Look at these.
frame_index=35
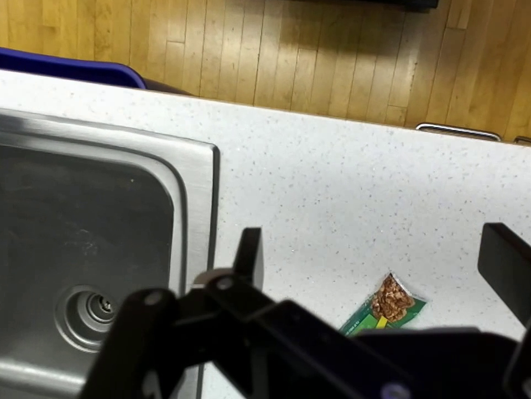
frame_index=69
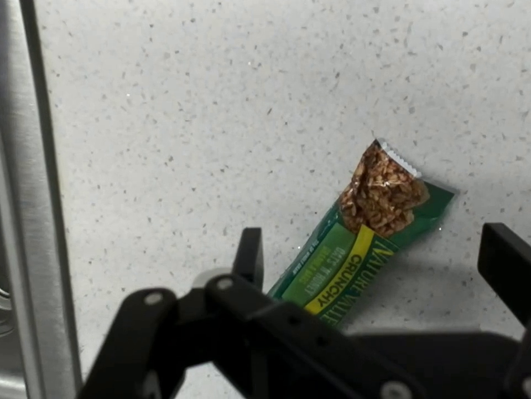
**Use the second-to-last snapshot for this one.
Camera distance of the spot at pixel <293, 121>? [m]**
Approximately 0.397 m.

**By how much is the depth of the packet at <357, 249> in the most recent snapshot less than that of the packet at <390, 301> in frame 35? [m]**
0.206 m.

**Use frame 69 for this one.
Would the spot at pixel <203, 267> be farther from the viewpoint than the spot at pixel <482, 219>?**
Yep.

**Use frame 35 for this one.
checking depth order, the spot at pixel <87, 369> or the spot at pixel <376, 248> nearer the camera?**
The spot at pixel <376, 248>.

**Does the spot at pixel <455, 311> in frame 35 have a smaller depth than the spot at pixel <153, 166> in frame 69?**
Nope.

